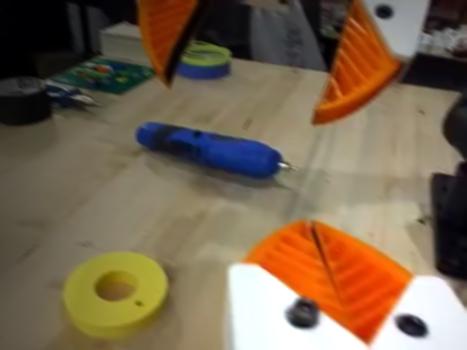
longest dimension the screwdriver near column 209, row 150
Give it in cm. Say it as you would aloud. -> Twenty-two centimetres
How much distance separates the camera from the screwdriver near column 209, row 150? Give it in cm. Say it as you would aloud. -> Fifty-five centimetres
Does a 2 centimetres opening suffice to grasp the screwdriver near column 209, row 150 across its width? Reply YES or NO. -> NO
